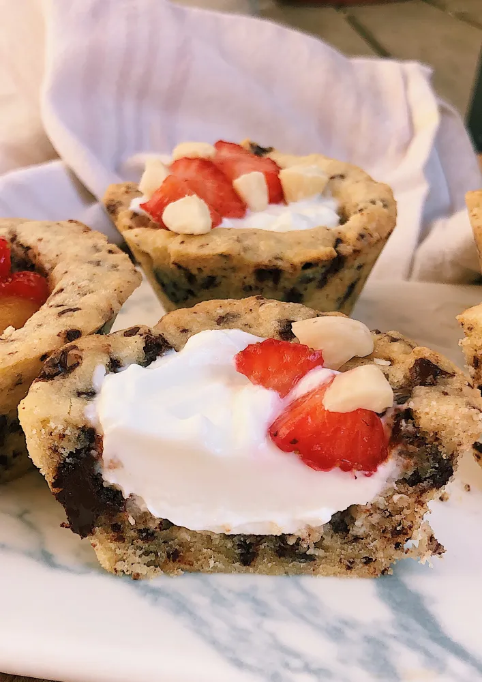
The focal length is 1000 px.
1. Planning a pinch grasp on the sliced strawberry at (330, 435): how wide is it? Round it.
2 cm.
2. The white whipped cream swirl at (217, 444) or the chocolate chip at (85, 485) bigger?
Options: the white whipped cream swirl | the chocolate chip
the white whipped cream swirl
3. From the camera, how far is the chocolate chip at (85, 485)?
Options: 34 cm | 133 cm | 67 cm | 17 cm
17 cm
4. How much is the width of the chocolate chip at (85, 485)? Round it.
1 cm.
